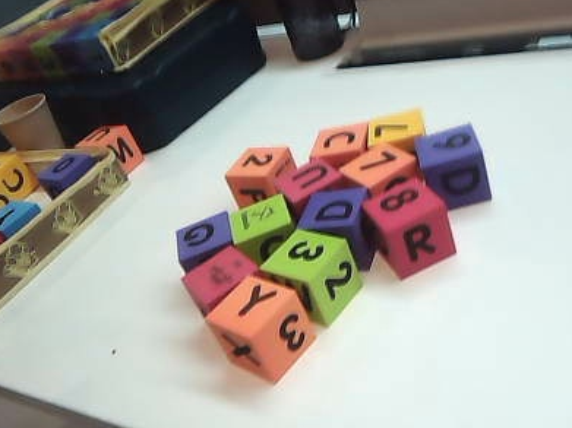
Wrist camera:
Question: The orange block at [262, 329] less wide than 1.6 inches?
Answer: no

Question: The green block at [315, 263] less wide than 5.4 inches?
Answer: yes

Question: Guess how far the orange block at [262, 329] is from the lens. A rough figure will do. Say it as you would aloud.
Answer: eighteen inches

